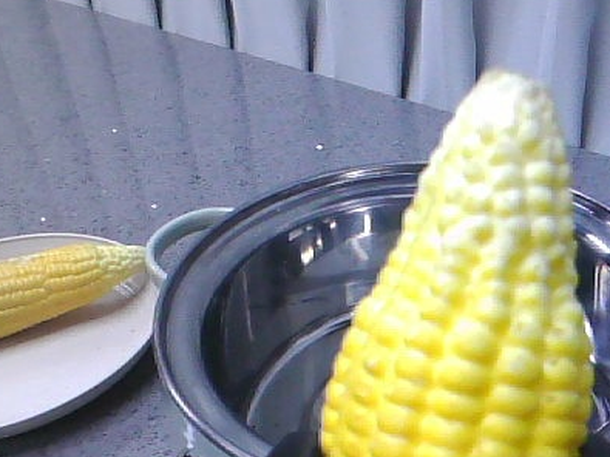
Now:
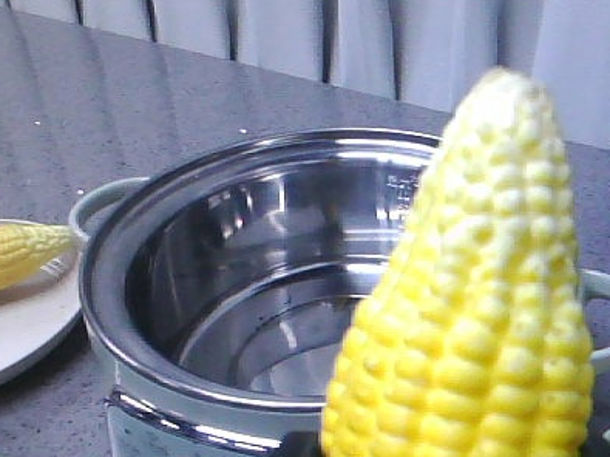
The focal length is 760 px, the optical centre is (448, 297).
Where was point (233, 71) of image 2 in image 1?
[310, 83]
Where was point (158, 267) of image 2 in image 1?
[234, 303]
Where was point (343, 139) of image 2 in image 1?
hidden
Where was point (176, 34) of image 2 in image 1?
[254, 42]
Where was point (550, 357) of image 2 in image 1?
moved
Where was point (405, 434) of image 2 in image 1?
moved
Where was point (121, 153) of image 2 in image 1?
[196, 166]
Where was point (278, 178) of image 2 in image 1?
[364, 211]
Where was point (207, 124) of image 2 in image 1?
[283, 137]
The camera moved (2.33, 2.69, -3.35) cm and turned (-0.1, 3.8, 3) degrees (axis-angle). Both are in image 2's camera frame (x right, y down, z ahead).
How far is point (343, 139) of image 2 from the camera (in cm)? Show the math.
Same point in image 1: hidden, so can't triangulate
Estimated depth ≈ 45.6 cm
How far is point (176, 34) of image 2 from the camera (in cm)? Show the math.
Same point in image 1: (254, 42)
Lens distortion: small
Corrected for the turn = (254, 42) rotated by (0.1, -3.8, -3) degrees = (186, 47)
Disparity in y = 47 - 34 = 13 px
Pixels from centre = 47 - 297 = -250 px
Depth = (focal length · move down - pixels from centre · move ahead) / disparity = (760 · 2.69 - (-250) · (-3.35)) / 13 = (2044.4 - 837.5) / 13 = 1206.9 / 13 = 92.8 cm
